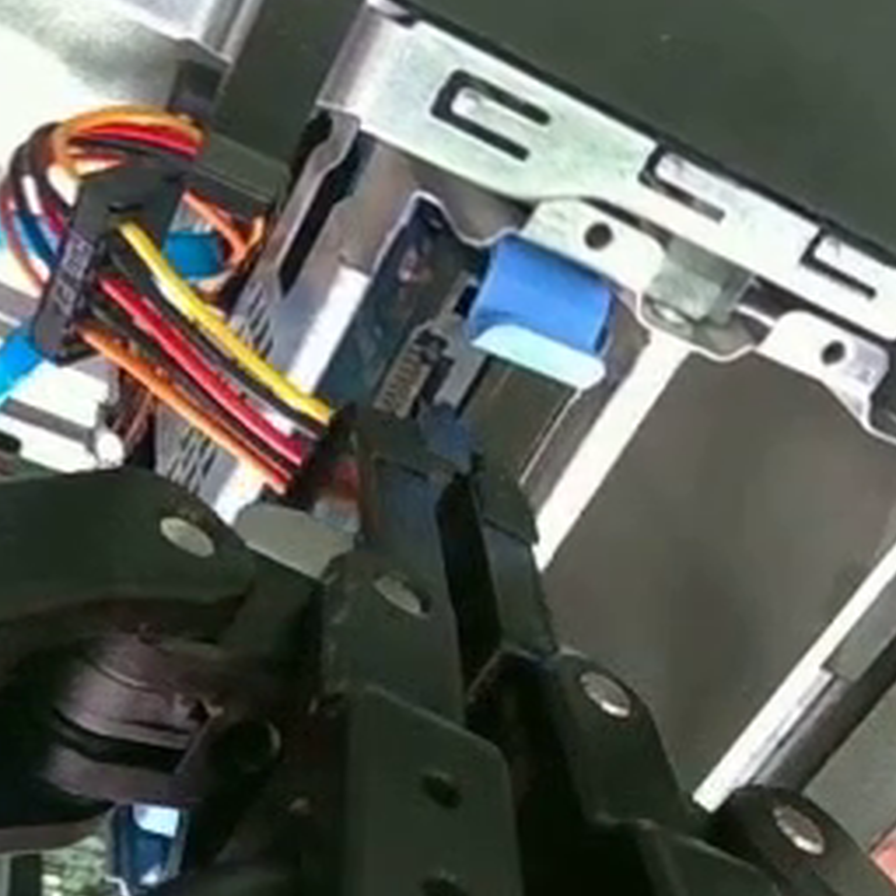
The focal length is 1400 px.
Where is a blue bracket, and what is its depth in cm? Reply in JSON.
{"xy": [540, 320], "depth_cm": 16.7}
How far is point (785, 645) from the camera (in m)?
0.20
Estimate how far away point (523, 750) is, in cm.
12.1
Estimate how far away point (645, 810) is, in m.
0.11
